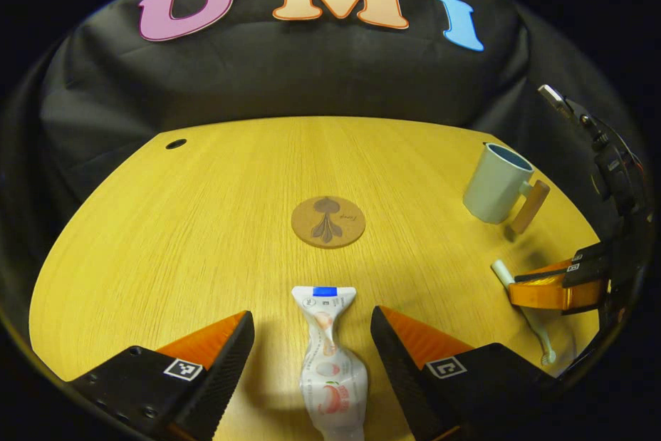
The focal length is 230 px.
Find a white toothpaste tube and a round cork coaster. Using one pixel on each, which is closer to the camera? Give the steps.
White toothpaste tube: pixel (332, 374), depth ≈ 11.6 cm
Round cork coaster: pixel (327, 217), depth ≈ 25.8 cm
Depths: 11.6 < 25.8
Closer: white toothpaste tube
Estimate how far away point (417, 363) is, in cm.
7.9
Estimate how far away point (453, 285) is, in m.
0.18
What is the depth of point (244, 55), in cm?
39.1
